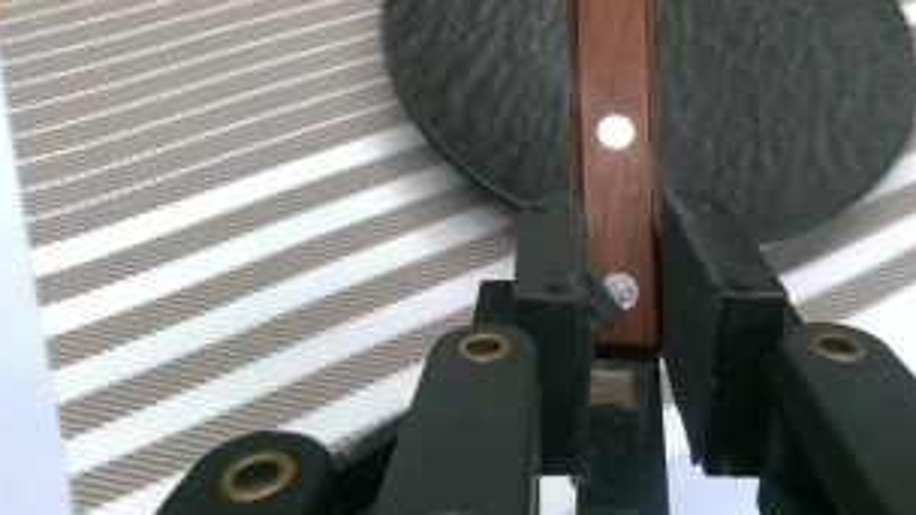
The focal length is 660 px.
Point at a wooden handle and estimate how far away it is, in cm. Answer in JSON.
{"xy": [610, 73], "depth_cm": 10.3}
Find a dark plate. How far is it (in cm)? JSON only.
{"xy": [760, 43], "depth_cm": 26.7}
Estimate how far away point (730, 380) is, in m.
0.08
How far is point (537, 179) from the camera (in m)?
0.22
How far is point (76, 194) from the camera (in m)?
0.23
